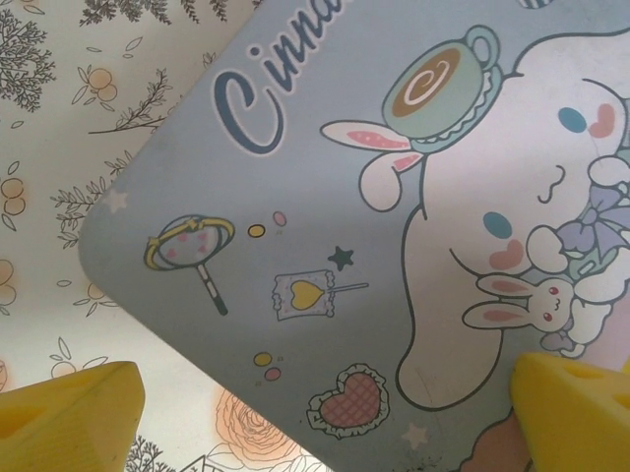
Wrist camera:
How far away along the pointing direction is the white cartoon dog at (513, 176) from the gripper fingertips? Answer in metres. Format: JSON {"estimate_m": 0.024}
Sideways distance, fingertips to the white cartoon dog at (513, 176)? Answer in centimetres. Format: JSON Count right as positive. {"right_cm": 4.7}
